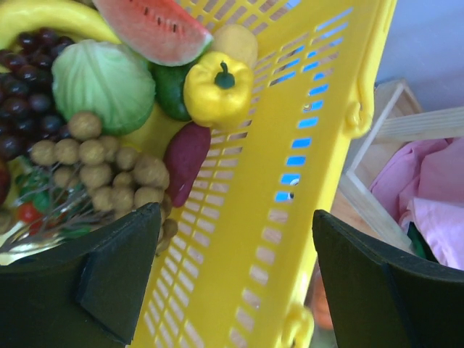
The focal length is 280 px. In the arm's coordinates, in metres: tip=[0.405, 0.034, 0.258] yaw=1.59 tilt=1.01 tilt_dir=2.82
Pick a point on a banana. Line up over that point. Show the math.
Banana: at (69, 17)
Spot straight below the gripper: (163, 199)
Offset right in the image: about -0.097 m
Offset up in the image: about 0.185 m
Image right, in the arm's axes = (cos(yaw), sin(yaw)) = (cos(1.59), sin(1.59)) = (-0.019, 1.000)
Image up, in the arm's axes = (-sin(yaw), cos(yaw)) = (-1.000, -0.019)
Move = offset right * image right + offset up * image up = -0.097 * (-0.019, 1.000) + 0.185 * (-1.000, -0.019) = (-0.183, -0.101) m
Goal = tip + move = (0.405, 0.034) + (-0.183, -0.101) = (0.222, -0.067) m
Length of the move = sqrt((-0.183)^2 + (-0.101)^2) = 0.209 m
Lined up before moving (within 0.02 m)? 0.209 >= 0.02, so no
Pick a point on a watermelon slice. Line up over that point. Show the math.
Watermelon slice: at (156, 28)
Spot straight below the gripper: (163, 199)
Offset right in the image: about -0.020 m
Offset up in the image: about 0.166 m
Image right, in the arm's axes = (cos(yaw), sin(yaw)) = (cos(1.59), sin(1.59)) = (-0.019, 1.000)
Image up, in the arm's axes = (-sin(yaw), cos(yaw)) = (-1.000, -0.019)
Move = offset right * image right + offset up * image up = -0.020 * (-0.019, 1.000) + 0.166 * (-1.000, -0.019) = (-0.166, -0.023) m
Goal = tip + move = (0.405, 0.034) + (-0.166, -0.023) = (0.239, 0.011) m
Length of the move = sqrt((-0.166)^2 + (-0.023)^2) = 0.168 m
Lined up before moving (within 0.02 m)? 0.168 >= 0.02, so no
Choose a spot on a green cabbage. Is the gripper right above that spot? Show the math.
Green cabbage: at (100, 77)
Spot straight below the gripper: (163, 199)
Offset right in the image: about -0.066 m
Offset up in the image: about 0.112 m
Image right, in the arm's axes = (cos(yaw), sin(yaw)) = (cos(1.59), sin(1.59)) = (-0.019, 1.000)
Image up, in the arm's axes = (-sin(yaw), cos(yaw)) = (-1.000, -0.019)
Move = offset right * image right + offset up * image up = -0.066 * (-0.019, 1.000) + 0.112 * (-1.000, -0.019) = (-0.111, -0.068) m
Goal = tip + move = (0.405, 0.034) + (-0.111, -0.068) = (0.294, -0.034) m
Length of the move = sqrt((-0.111)^2 + (-0.068)^2) = 0.130 m
Lined up (within 0.02 m)? 0.130 >= 0.02, so no
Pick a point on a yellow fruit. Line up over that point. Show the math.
Yellow fruit: at (234, 40)
Spot straight below the gripper: (163, 199)
Offset right in the image: about 0.066 m
Offset up in the image: about 0.179 m
Image right, in the arm's axes = (cos(yaw), sin(yaw)) = (cos(1.59), sin(1.59)) = (-0.019, 1.000)
Image up, in the arm's axes = (-sin(yaw), cos(yaw)) = (-1.000, -0.019)
Move = offset right * image right + offset up * image up = 0.066 * (-0.019, 1.000) + 0.179 * (-1.000, -0.019) = (-0.180, 0.063) m
Goal = tip + move = (0.405, 0.034) + (-0.180, 0.063) = (0.225, 0.097) m
Length of the move = sqrt((-0.180)^2 + 0.063^2) = 0.191 m
Lined up before moving (within 0.02 m)? 0.191 >= 0.02, so no
